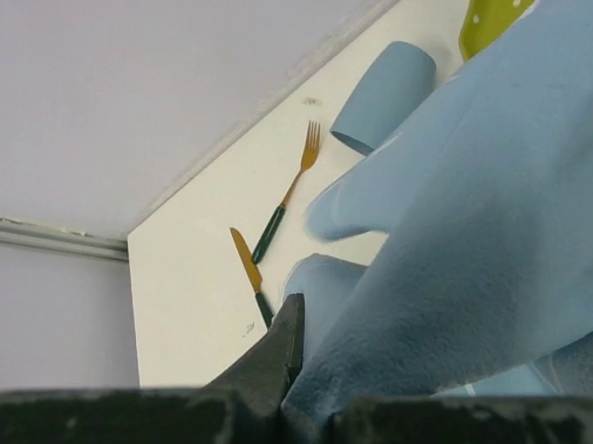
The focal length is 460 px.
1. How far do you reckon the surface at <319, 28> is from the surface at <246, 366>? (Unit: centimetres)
52.5 cm
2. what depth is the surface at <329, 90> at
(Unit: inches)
22.3 in
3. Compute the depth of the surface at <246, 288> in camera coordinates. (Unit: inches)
23.4 in
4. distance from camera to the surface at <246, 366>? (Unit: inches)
3.4 in
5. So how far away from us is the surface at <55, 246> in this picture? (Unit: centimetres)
76.9 cm
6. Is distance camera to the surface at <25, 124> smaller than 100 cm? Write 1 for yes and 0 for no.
1
